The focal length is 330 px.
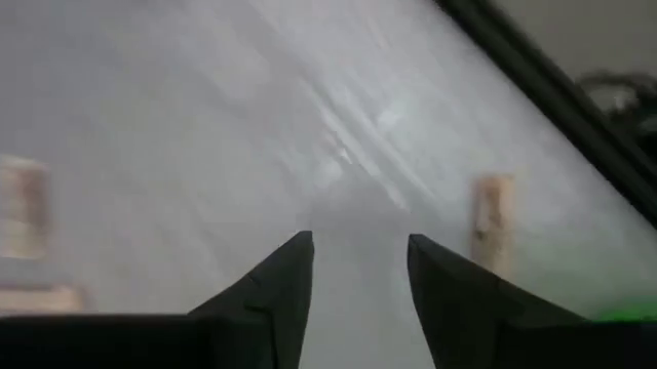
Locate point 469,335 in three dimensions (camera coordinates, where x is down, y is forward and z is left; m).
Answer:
(0.031, 0.068, -0.029)

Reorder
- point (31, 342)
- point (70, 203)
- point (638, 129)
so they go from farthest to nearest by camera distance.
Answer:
point (70, 203) > point (638, 129) > point (31, 342)

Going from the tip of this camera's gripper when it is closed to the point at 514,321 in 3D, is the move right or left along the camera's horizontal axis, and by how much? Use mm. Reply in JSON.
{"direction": "right", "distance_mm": 21}

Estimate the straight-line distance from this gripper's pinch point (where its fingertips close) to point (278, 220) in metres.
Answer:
0.164

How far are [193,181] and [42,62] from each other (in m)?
0.179

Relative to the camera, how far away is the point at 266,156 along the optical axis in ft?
0.879

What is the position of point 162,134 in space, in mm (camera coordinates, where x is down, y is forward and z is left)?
(-43, 278, 140)

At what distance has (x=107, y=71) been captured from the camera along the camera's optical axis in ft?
0.938

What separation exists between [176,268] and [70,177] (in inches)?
4.88

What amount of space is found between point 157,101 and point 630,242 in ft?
1.248

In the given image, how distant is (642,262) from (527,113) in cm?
13.3

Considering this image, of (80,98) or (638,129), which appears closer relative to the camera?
(638,129)

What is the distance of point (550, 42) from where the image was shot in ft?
0.787

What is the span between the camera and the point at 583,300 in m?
0.239

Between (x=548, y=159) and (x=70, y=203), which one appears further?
(x=70, y=203)

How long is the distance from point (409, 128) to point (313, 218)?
102 millimetres

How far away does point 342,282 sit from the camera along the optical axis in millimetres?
258

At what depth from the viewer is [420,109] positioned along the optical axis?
25.6 cm

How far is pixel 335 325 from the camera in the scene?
0.257 m

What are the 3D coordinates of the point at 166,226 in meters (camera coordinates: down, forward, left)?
(0.033, 0.275, 0.135)

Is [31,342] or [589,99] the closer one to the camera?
[31,342]

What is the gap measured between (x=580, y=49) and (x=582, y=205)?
113mm

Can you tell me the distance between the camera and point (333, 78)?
264 mm

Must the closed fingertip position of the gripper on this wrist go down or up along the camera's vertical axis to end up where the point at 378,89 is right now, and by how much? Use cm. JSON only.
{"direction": "up", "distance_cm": 9.4}

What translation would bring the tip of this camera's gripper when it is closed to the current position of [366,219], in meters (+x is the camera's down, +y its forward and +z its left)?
(0.008, 0.148, -0.018)

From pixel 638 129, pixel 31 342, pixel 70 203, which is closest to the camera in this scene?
pixel 31 342

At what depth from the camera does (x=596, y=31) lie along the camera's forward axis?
240 millimetres
